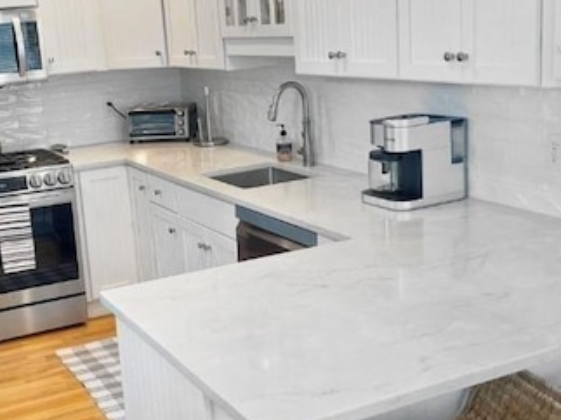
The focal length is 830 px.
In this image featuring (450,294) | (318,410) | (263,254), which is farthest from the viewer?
(263,254)

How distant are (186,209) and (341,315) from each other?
2.19m

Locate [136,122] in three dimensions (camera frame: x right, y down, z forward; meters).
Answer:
(-0.91, -0.55, 5.22)

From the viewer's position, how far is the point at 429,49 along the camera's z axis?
115 inches

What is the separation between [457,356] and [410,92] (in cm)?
186

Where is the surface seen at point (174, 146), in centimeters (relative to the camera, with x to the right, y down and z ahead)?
(-65, -39, 511)

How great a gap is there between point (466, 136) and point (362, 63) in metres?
0.48

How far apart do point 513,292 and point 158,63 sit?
3233mm

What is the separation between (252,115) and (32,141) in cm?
143

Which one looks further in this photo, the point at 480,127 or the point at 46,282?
the point at 46,282

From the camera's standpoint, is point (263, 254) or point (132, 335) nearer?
point (132, 335)

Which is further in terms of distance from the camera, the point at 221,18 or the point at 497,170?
the point at 221,18

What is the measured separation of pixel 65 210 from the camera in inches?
178

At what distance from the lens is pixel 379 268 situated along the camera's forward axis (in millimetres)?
2416

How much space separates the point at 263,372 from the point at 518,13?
142 cm

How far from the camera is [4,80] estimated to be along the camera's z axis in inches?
177

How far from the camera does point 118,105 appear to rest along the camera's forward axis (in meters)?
5.39

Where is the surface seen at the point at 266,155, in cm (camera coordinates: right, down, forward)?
(-8, -30, 459)

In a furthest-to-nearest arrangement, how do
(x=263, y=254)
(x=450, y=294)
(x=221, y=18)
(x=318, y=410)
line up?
(x=221, y=18) > (x=263, y=254) > (x=450, y=294) > (x=318, y=410)

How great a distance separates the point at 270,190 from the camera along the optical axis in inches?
143

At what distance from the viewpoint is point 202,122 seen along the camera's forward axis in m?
5.26

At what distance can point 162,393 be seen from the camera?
2026 mm

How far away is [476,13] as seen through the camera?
2685mm
